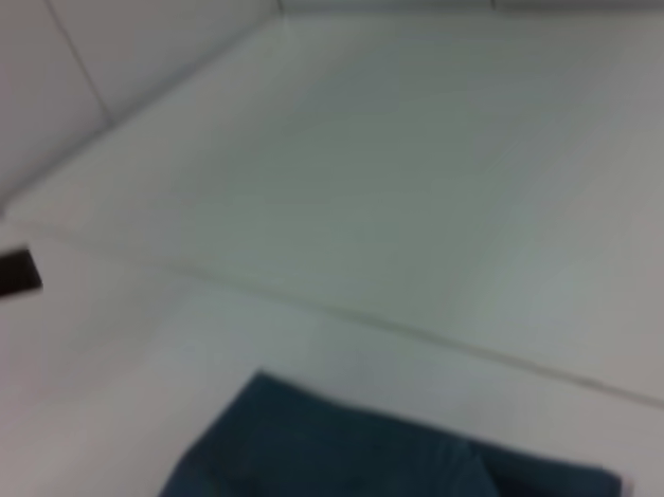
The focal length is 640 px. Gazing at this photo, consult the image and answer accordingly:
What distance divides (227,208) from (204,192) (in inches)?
1.94

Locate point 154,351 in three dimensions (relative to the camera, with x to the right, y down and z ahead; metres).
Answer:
(-0.140, 0.081, 0.508)

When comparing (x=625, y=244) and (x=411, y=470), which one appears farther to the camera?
(x=625, y=244)

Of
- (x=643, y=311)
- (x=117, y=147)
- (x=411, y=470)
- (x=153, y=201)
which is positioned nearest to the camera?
(x=411, y=470)

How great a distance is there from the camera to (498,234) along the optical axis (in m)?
0.522

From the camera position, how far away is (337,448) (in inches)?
15.60

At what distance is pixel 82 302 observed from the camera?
581 millimetres

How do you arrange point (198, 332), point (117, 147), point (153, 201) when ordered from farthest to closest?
point (117, 147), point (153, 201), point (198, 332)

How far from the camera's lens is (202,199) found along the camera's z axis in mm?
676

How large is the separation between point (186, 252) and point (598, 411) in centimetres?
38.3

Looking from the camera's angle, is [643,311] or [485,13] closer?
[643,311]

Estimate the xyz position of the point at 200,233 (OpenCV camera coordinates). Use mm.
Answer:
(-128, -15, 626)

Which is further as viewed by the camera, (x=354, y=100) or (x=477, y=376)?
(x=354, y=100)

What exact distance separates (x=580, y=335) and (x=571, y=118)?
0.931 feet

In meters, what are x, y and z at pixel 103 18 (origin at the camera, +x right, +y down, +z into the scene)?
(-0.303, -0.306, 0.865)

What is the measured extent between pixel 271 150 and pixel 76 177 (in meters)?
0.248

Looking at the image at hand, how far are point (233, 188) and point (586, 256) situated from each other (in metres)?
0.361

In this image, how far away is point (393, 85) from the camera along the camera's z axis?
30.67 inches

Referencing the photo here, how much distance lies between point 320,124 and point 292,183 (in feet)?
0.390

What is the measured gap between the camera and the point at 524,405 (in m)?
0.394

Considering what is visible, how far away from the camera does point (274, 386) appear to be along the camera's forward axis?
0.449 meters

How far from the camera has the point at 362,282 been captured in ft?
1.688

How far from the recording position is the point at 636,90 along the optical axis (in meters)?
0.642
